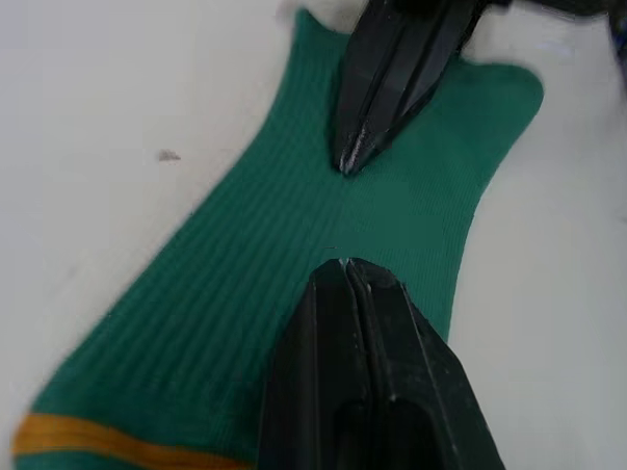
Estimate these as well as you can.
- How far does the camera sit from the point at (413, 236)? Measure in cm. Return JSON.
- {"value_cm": 12.0}
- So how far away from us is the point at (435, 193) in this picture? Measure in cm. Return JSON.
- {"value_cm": 13.4}
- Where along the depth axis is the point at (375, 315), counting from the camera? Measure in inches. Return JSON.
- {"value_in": 2.7}
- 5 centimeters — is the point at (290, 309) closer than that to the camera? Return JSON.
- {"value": false}
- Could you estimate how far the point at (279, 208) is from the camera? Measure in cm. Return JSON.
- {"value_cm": 11.0}
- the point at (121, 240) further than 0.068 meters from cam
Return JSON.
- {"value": true}
